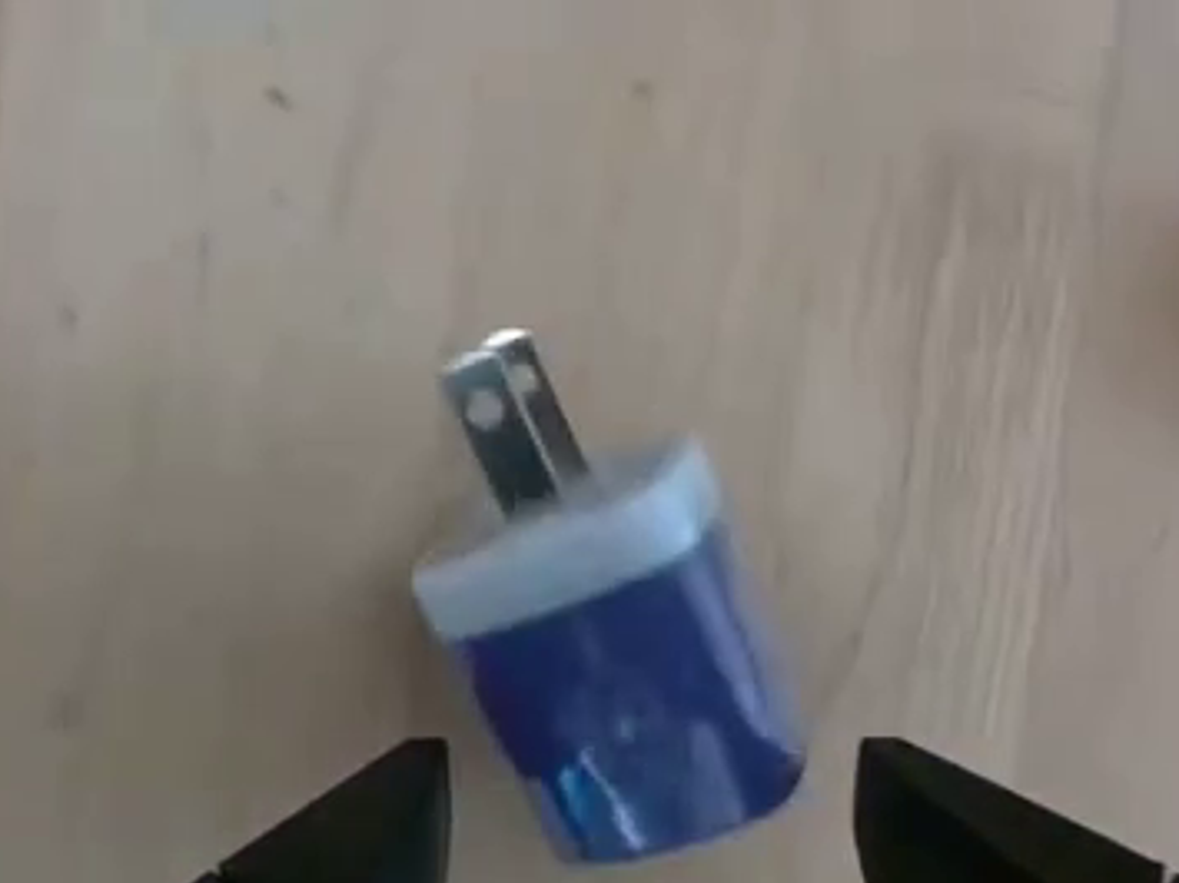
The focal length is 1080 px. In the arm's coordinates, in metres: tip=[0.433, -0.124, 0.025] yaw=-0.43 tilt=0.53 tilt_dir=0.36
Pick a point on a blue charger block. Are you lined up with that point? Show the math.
Blue charger block: pixel (582, 595)
Going straight down, the gripper lands at: (649, 779)
Gap right in the picture: about -0.012 m
Gap up in the picture: about 0.019 m
Picture right, in the arm's axes = (cos(yaw), sin(yaw)) = (cos(-0.43), sin(-0.43)) = (0.909, -0.417)
Picture up, in the arm's axes = (-sin(yaw), cos(yaw)) = (0.417, 0.909)
Move = gap right * picture right + gap up * picture up = -0.012 * (0.909, -0.417) + 0.019 * (0.417, 0.909) = (-0.003, 0.022) m
New position = tip + move = (0.433, -0.124) + (-0.003, 0.022) = (0.430, -0.102) m
Length of the move = sqrt((-0.003)^2 + 0.022^2) = 0.022 m
Lined up (within 0.02 m)? 0.022 >= 0.02, so no
